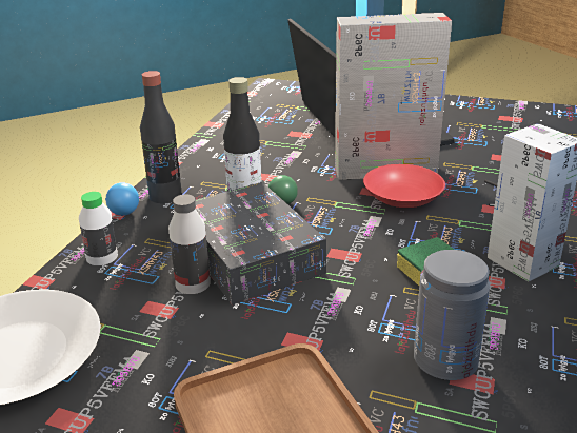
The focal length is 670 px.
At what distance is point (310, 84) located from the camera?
1.46 m

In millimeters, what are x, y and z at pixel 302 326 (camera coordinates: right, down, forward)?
(18, 143, 887)

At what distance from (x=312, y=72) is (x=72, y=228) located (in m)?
1.51

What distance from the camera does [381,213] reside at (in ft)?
3.72

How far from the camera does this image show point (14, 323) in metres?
0.89

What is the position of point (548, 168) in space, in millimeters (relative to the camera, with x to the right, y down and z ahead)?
(333, -63, 871)

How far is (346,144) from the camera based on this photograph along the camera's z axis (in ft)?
3.95

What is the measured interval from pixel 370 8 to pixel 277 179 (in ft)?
4.40

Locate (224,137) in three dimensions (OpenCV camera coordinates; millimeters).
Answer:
(-104, -130, 1079)

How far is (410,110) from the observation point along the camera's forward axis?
46.29 inches

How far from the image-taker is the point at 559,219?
0.94 meters

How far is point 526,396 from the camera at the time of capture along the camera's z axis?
30.66 inches

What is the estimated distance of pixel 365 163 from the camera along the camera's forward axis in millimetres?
1226

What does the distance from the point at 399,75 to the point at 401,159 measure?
0.16 meters

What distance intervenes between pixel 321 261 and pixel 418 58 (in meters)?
0.41

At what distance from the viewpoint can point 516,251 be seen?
962 millimetres
